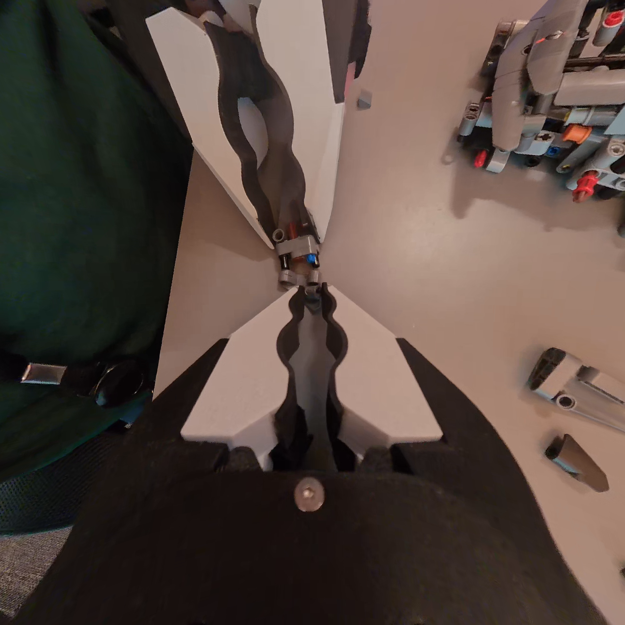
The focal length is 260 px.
Is the spot at pixel x=48, y=306 nearer to the point the photo was taken from than the spot at pixel x=124, y=60? -> Yes
Which is nearer to the camera, would you say: the spot at pixel x=579, y=550 or the spot at pixel x=162, y=422? -> Between the spot at pixel x=579, y=550 and the spot at pixel x=162, y=422, the lens is nearest to the spot at pixel x=162, y=422.
How much distance separates the camera from the spot at pixel x=377, y=337? -> Seen from the camera, the spot at pixel x=377, y=337 lies at a depth of 9.5 cm.
Which of the two, the spot at pixel x=198, y=283 or the spot at pixel x=164, y=93, is further from the camera? -> Between the spot at pixel x=198, y=283 and the spot at pixel x=164, y=93, the object deeper in the scene is the spot at pixel x=198, y=283.
how far apart the spot at pixel x=162, y=422 and the spot at pixel x=377, y=337 -> A straight line from the spot at pixel x=162, y=422 to the spot at pixel x=377, y=337 would be 7.0 cm long.
Tell me the distance between the spot at pixel x=198, y=283 and the spot at pixel x=164, y=93. -> The vector from the spot at pixel x=198, y=283 to the spot at pixel x=164, y=93 has a length of 9.4 cm.
